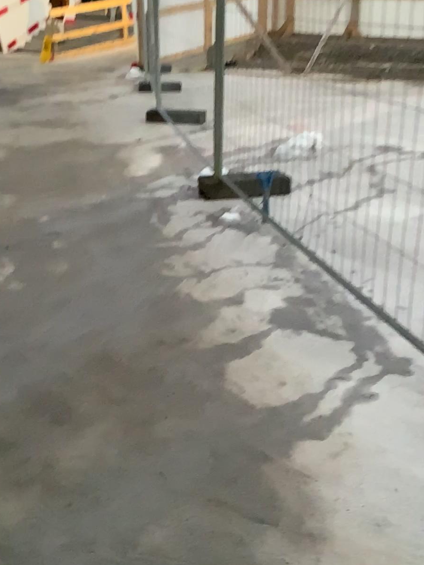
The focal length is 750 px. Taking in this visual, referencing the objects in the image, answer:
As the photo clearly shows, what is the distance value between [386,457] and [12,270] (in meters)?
2.37

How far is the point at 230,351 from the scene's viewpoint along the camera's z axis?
3.24 meters

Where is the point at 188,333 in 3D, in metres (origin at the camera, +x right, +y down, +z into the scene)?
(-0.10, 0.23, 3.39)

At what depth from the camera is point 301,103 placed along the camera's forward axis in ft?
12.8

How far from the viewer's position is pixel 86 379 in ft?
9.82

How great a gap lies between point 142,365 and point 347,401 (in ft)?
2.75

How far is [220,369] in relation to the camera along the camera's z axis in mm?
3099

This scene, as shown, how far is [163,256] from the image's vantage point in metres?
4.28

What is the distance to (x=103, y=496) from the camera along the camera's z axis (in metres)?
2.34

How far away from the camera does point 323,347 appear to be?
3277mm

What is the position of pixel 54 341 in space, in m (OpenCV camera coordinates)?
(-0.69, 0.25, 3.31)

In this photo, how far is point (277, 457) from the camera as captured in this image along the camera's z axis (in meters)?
2.53

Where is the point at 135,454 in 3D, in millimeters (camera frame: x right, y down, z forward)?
(-252, 564, 2543)

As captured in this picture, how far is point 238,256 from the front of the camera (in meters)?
4.27
